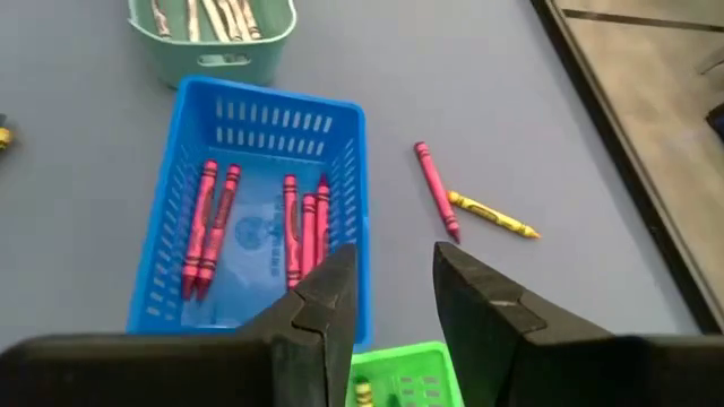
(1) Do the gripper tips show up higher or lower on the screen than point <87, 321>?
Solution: higher
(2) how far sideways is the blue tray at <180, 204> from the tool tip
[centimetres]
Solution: 11.3 cm to the left
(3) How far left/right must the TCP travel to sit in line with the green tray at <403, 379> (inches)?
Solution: 0.6 in to the right
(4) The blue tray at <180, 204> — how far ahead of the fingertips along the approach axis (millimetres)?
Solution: 100 mm
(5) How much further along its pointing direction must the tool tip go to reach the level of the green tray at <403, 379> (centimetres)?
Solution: 7.3 cm
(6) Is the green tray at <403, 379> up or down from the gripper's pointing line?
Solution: down
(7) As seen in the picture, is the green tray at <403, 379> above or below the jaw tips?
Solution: below
